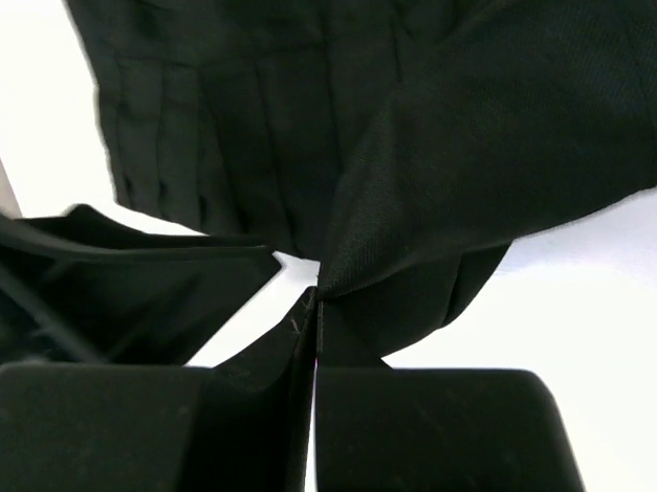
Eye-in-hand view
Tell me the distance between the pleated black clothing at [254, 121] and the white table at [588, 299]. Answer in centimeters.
22.2 cm or so.
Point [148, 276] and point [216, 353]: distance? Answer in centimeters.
Looks like 27.0 cm.
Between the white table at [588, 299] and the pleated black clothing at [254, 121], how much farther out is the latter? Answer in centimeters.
5.2 cm more distance.
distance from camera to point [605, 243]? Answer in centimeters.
It's about 20.2 cm away.
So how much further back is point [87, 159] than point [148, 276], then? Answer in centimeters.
Point [87, 159] is 26.3 cm farther back.
